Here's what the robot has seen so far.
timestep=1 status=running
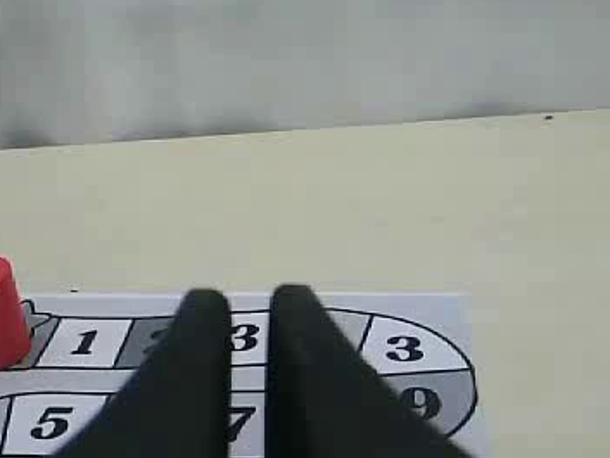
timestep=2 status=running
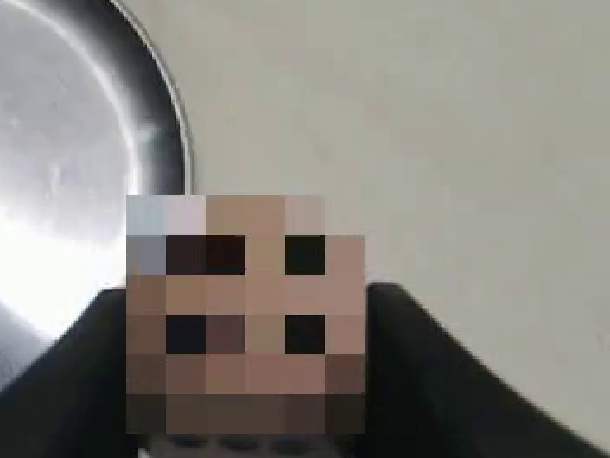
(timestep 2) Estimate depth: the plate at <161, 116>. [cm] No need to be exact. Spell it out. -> Thirty-five centimetres.
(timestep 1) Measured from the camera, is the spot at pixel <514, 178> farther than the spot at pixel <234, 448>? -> Yes.
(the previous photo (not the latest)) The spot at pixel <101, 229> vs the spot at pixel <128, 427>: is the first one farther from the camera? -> Yes.
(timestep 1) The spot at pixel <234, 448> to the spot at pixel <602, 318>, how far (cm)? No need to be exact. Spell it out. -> Twenty-one centimetres.
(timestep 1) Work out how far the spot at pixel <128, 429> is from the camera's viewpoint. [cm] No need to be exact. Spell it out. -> Eight centimetres.
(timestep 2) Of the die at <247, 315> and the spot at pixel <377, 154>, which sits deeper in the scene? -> The spot at pixel <377, 154>.
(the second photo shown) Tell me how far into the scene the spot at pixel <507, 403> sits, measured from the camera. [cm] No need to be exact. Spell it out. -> Eight centimetres.
